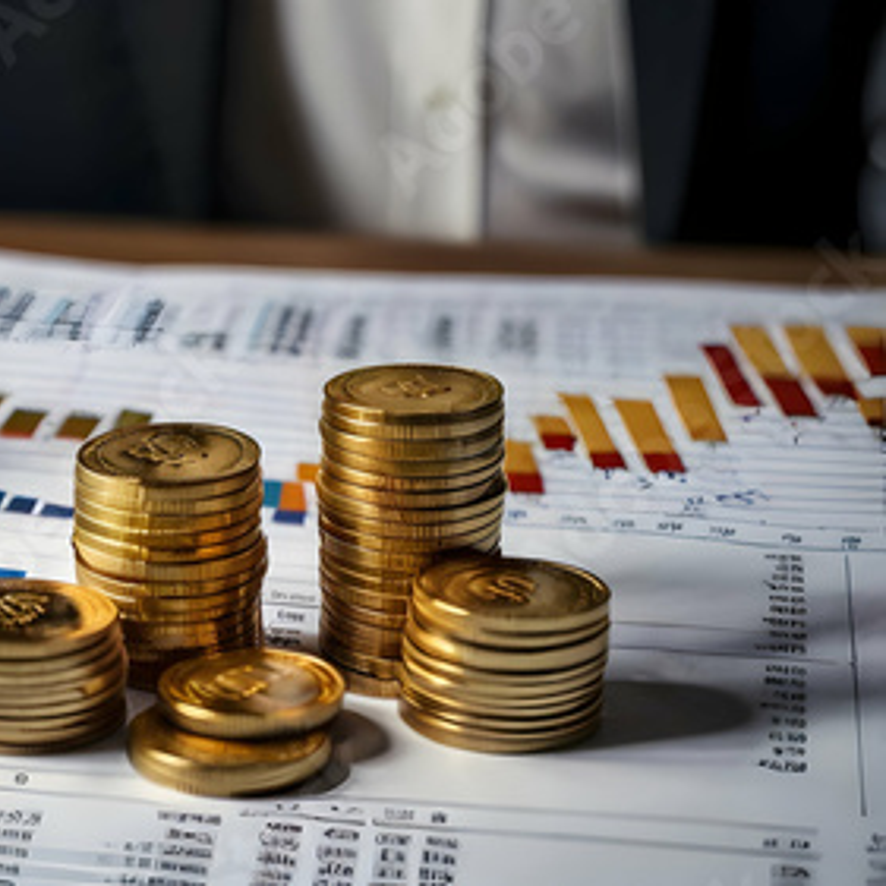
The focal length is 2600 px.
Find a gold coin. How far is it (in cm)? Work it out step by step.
Pixel: (222, 758)
Opposite edges: (127, 751), (326, 764)
Apparent size = √((326 − 127)² + (764 − 751)²) = 199 px
Physical size ≈ 2.5 cm
Depth = focal length × physical size / apparent size = 2600 × 2.5 / 199 = 32.7 cm
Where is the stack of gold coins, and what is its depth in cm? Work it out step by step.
Pixel: (398, 499)
Opposite edges: (351, 688), (436, 367)
Apparent size = √((436 − 351)² + (688 − 367)²) = 332 px
Physical size ≈ 4.5 cm
Depth = focal length × physical size / apparent size = 2600 × 4.5 / 332 = 35.2 cm
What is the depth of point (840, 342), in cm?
46.4
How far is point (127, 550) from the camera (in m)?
0.352
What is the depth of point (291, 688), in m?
0.338
